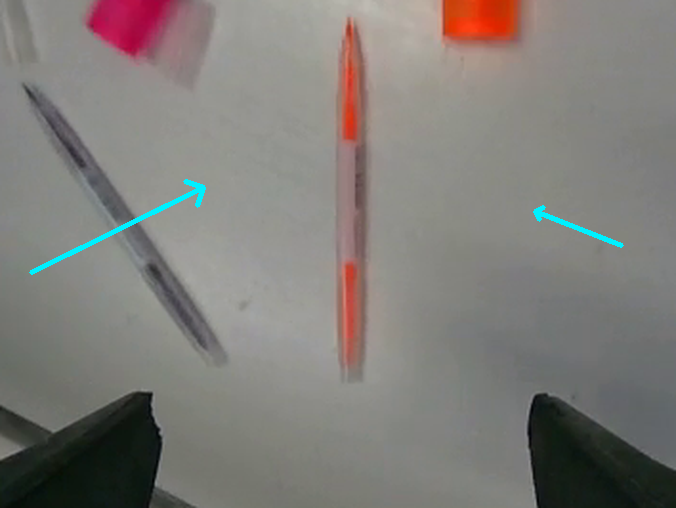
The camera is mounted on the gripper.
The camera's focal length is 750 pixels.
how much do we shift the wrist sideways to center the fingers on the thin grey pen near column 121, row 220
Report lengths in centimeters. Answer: left: 10
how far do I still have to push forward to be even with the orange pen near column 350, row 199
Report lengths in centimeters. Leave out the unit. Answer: 15
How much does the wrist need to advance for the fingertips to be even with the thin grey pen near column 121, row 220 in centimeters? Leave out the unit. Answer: 16
